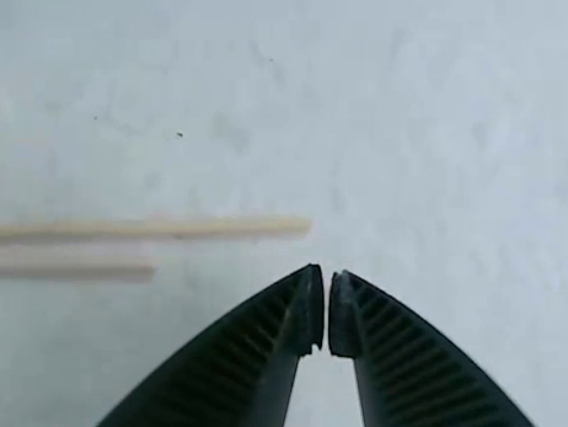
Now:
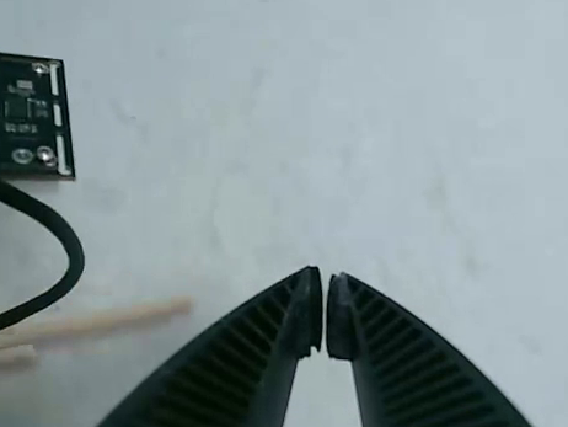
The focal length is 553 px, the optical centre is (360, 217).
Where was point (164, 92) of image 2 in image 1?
[303, 40]
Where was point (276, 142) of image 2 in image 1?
[409, 108]
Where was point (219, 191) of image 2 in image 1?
[347, 149]
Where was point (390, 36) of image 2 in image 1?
[541, 16]
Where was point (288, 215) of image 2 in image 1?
[413, 185]
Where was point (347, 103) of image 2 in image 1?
[487, 80]
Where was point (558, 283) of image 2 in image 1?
out of view
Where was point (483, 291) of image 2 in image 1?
out of view
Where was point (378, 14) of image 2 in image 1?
out of view
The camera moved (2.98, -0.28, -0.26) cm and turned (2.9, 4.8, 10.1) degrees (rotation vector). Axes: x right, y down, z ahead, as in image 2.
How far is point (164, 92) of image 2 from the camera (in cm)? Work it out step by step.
In image 1: (303, 40)
Lens distortion: small
Corrected for the turn = (303, 40) rotated by (-2.9, -4.8, -10.1) degrees = (229, 85)
Shift in x = 229 - 164 = 65 px
Pixels from centre = 229 - 360 = -131 px
Depth = (focal length * move right - pixels from centre * move ahead) / shift = (553 * 2.98 - (-131) * (-0.26)) / 65 = (1647.94 - 34.06) / 65 = 1613.88 / 65 = 24.8 cm
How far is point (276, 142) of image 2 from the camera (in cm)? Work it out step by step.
In image 1: (409, 108)
Lens distortion: small
Corrected for the turn = (409, 108) rotated by (-2.9, -4.8, -10.1) degrees = (345, 134)
Shift in x = 345 - 276 = 69 px
Pixels from centre = 345 - 360 = -15 px
Depth = (focal length * move right - pixels from centre * move ahead) / shift = (553 * 2.98 - (-15) * (-0.26)) / 69 = (1647.94 - 3.9) / 69 = 1644.04 / 69 = 23.8 cm
